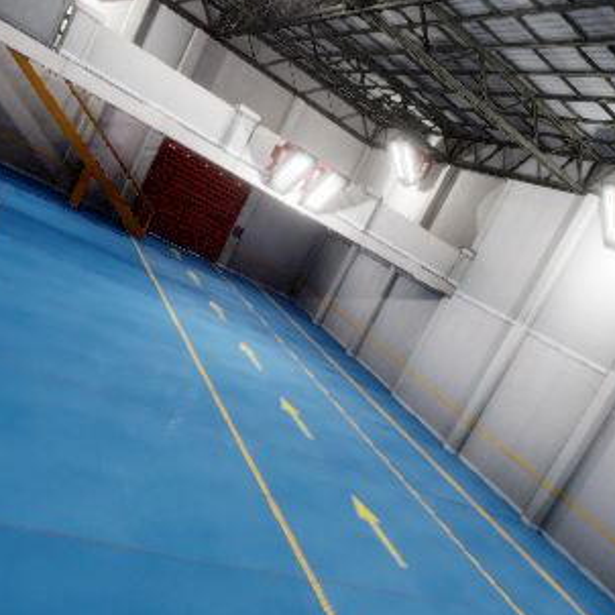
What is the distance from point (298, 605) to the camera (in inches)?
273

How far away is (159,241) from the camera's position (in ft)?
96.0

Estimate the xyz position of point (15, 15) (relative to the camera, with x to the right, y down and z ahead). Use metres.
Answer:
(-5.70, -5.76, 15.97)

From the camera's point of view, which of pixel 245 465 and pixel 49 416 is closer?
pixel 49 416

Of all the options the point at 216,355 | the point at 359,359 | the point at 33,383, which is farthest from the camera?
the point at 359,359

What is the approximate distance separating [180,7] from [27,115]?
22.7 ft

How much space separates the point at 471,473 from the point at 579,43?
1023 centimetres

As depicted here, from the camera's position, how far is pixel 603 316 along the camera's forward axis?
15.1 m

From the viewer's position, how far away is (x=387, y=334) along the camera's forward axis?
78.2ft

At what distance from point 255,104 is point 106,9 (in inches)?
234

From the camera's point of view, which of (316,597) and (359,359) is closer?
(316,597)

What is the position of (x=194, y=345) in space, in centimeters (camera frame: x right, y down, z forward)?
(-243, 98, 1572)

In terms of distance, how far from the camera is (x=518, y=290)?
720 inches

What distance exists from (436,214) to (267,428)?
14291mm

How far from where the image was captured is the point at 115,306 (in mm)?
15697

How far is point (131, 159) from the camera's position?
29.0 metres

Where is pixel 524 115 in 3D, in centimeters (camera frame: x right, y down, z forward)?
(610, -524, 1821)

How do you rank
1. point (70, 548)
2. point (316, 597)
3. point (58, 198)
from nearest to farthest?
point (70, 548), point (316, 597), point (58, 198)

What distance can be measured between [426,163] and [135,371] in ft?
58.0

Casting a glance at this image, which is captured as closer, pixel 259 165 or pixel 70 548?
pixel 70 548

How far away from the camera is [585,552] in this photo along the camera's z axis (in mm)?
12728

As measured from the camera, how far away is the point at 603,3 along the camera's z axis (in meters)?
10.8

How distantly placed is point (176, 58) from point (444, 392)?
17.5m
